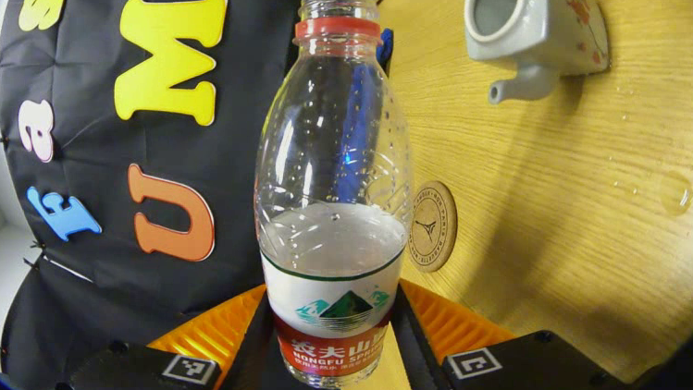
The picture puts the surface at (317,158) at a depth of eighty-eight millimetres.
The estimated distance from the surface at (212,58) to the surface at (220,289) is seven hundred twenty-two millimetres.
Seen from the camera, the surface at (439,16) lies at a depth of two hundred eighty-four millimetres.
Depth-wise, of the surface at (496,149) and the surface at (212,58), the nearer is the surface at (496,149).
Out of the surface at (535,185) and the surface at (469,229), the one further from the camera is the surface at (469,229).
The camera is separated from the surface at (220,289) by seven hundred ninety-nine millimetres.
